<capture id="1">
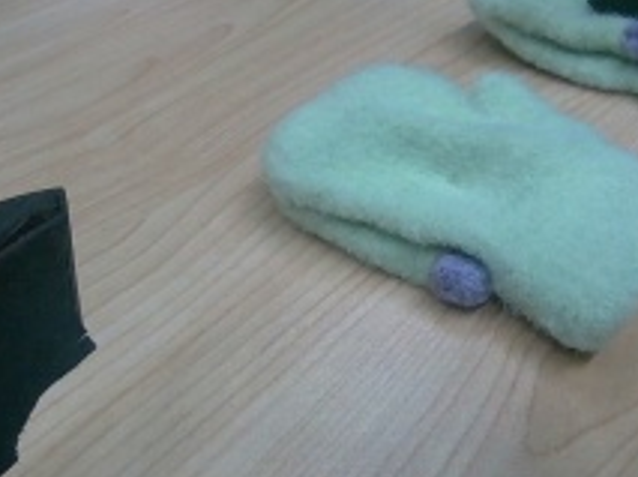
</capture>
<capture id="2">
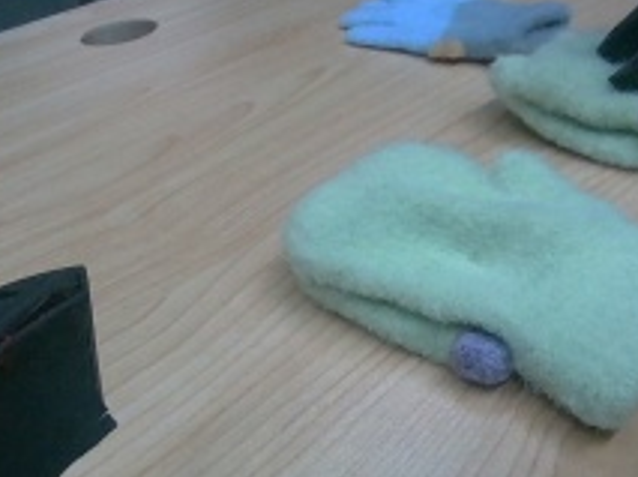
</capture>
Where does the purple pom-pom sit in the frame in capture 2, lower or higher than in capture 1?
lower

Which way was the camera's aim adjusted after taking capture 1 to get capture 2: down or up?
up

